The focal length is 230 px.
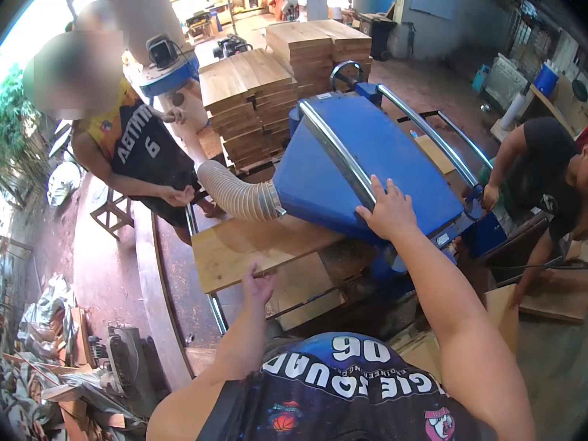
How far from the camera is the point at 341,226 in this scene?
554 mm

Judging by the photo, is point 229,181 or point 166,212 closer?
point 229,181

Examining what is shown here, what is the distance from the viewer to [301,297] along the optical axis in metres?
1.204

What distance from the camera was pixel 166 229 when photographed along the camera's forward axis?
168.0 cm

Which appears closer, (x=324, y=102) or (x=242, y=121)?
(x=324, y=102)

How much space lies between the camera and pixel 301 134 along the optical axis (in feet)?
2.222

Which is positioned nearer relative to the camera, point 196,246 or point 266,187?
point 266,187

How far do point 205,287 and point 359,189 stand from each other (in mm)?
551

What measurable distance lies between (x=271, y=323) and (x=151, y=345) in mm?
901

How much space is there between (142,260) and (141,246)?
0.399 ft

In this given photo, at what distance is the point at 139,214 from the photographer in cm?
160.2

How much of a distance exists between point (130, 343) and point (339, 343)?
1.410m

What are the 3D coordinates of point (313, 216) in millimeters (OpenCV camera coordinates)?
(49, -11, 574)

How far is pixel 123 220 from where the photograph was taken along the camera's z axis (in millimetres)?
1641

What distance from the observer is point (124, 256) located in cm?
153.6

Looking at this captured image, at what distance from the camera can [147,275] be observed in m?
1.401

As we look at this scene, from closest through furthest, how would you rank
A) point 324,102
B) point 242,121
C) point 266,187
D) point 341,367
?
1. point 341,367
2. point 266,187
3. point 324,102
4. point 242,121

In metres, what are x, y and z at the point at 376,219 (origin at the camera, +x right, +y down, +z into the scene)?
(0.179, -0.003, 0.470)

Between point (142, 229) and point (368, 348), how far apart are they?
1829mm

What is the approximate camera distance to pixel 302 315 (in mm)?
1116

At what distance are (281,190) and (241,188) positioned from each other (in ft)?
0.387

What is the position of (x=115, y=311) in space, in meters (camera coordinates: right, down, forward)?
(-1.530, 0.758, 1.356)

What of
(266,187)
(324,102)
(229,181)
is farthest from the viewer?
(324,102)
